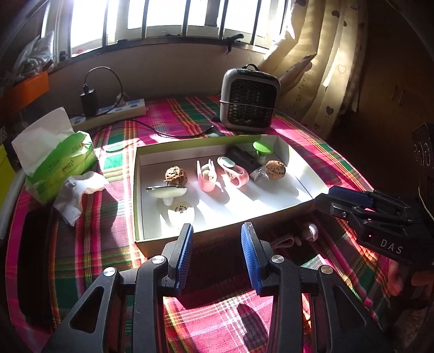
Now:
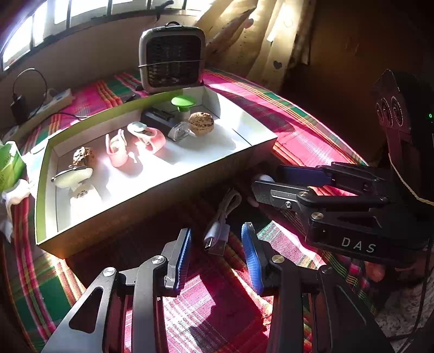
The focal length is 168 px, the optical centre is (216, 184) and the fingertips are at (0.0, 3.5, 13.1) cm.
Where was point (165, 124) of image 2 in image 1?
[247, 165]
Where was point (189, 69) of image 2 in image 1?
[263, 115]
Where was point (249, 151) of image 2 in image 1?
[311, 202]
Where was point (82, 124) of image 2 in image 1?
[173, 144]
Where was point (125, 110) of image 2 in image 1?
[212, 143]
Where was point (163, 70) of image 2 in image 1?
[241, 111]
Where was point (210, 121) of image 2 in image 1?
[283, 170]
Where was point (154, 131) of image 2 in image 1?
[241, 170]
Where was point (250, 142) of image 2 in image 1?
[310, 193]
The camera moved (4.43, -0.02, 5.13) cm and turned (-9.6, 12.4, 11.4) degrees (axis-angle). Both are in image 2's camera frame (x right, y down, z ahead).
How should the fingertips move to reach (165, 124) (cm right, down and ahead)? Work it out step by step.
Same point in image 1: (247, 165)
Lens distortion: too large to triangulate
Depth ≈ 17.6 cm
Right of the camera ≈ -5.9 cm
Down from the camera ≈ -6.9 cm
From the fingertips = (right, down, depth) - fingertips = (-5.9, -6.9, 17.6) - (0.0, 3.5, 13.1) = (-5.9, -10.4, 4.5) cm
Would closing now pinch that exact spot? no
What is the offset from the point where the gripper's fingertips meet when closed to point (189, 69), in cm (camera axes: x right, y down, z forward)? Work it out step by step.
Same point in image 1: (263, 115)
Lens distortion: too large to triangulate
Depth ≈ 24.1 cm
Right of the camera ≈ -4.8 cm
Down from the camera ≈ -20.2 cm
From the fingertips = (right, down, depth) - fingertips = (-4.8, -20.2, 24.1) - (0.0, 3.5, 13.1) = (-4.8, -23.7, 11.0) cm
Would closing now pinch that exact spot? no
